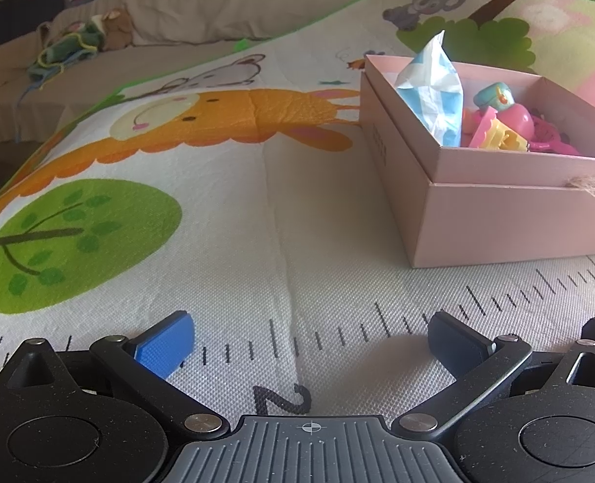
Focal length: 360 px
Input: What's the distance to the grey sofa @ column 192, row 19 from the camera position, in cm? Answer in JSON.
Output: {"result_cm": 120}
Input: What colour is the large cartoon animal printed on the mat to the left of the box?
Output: Orange
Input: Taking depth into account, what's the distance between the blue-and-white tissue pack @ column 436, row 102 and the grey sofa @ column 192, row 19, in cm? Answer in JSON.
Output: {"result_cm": 137}
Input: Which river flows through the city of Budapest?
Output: The Danube
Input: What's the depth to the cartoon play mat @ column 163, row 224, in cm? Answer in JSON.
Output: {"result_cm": 22}
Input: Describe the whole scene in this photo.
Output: A black gripper with two blue-padded fingers is held over a pale play mat printed with cartoon animals, greenery and ruler-like markings. On the right, an open pink box holds a blue-and-white packet and small colourful plastic items. A sofa with some items on it is in the background.
